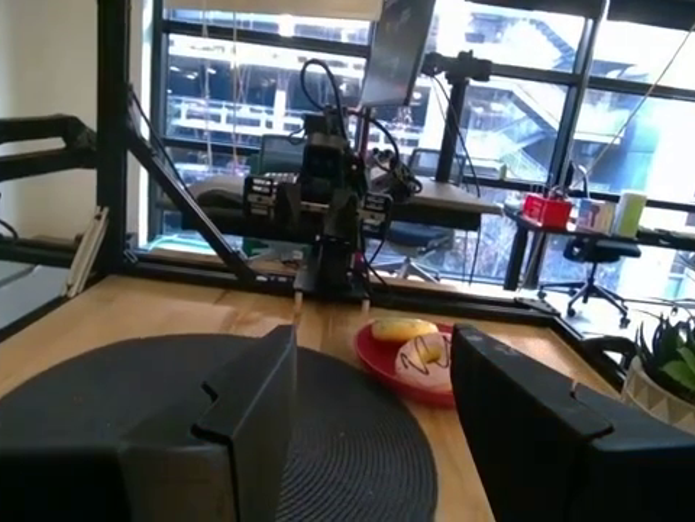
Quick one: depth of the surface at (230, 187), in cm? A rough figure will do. 109 cm.
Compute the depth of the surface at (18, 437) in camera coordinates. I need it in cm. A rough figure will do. 36 cm.
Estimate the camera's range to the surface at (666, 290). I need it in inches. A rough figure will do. 135 in.
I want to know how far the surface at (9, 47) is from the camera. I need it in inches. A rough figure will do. 96 in.
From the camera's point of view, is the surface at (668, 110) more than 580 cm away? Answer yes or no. No.
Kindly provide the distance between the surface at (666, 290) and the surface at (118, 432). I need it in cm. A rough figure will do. 395 cm.
